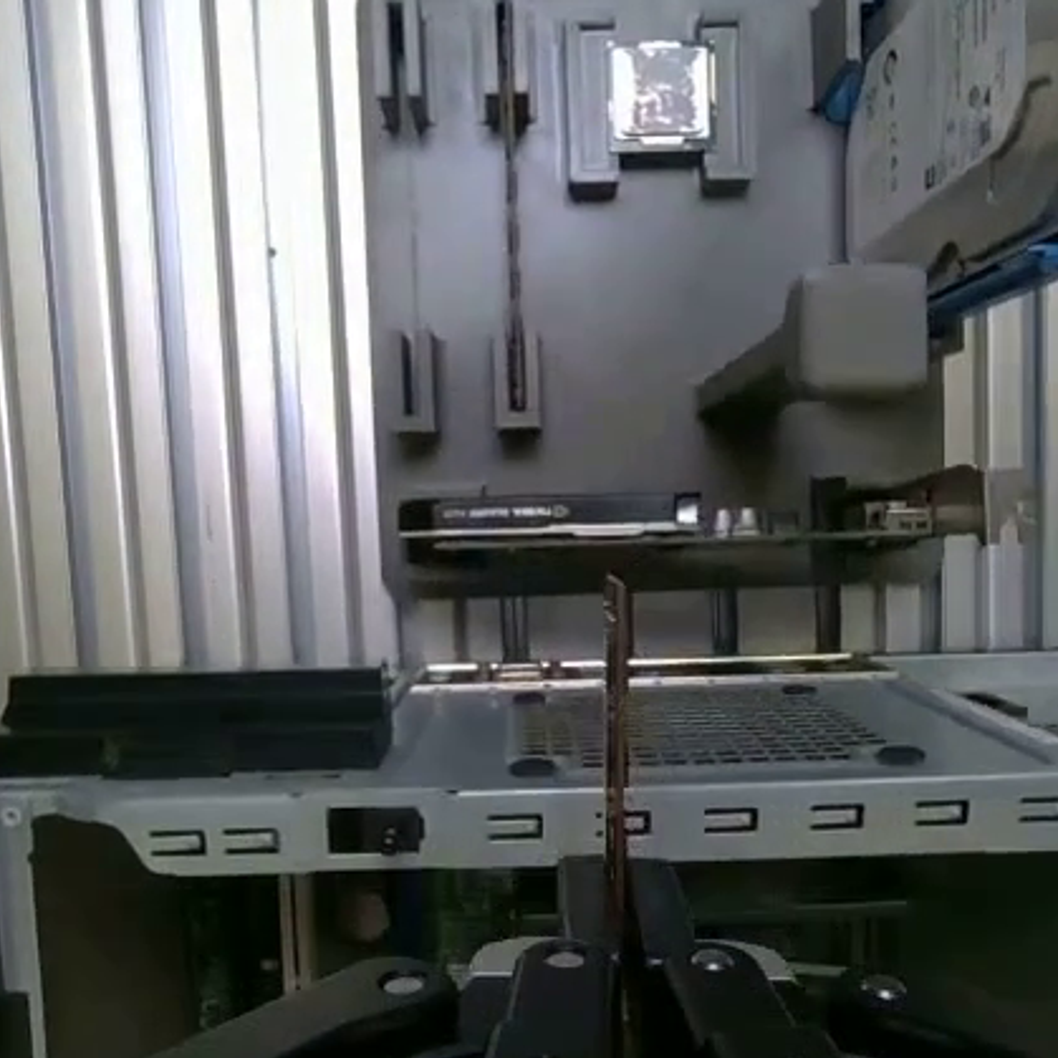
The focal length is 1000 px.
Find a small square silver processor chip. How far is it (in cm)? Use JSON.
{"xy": [657, 77], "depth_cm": 33.7}
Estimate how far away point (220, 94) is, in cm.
35.2
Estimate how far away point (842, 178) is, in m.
0.353
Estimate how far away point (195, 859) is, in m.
0.203
